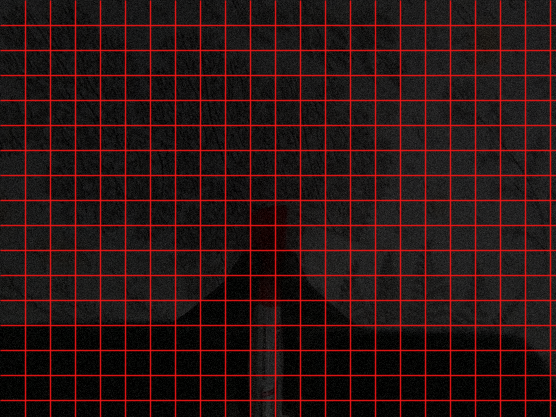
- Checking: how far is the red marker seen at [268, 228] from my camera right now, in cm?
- 14 centimeters
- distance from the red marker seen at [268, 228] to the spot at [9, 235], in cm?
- 10 centimeters
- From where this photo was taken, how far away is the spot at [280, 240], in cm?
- 14 centimeters
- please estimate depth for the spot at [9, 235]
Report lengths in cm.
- 14 centimeters
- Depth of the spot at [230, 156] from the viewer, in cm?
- 14 centimeters
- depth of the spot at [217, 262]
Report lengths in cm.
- 16 centimeters
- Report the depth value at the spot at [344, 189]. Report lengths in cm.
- 16 centimeters
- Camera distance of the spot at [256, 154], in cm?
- 14 centimeters
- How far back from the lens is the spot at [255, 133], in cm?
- 14 centimeters
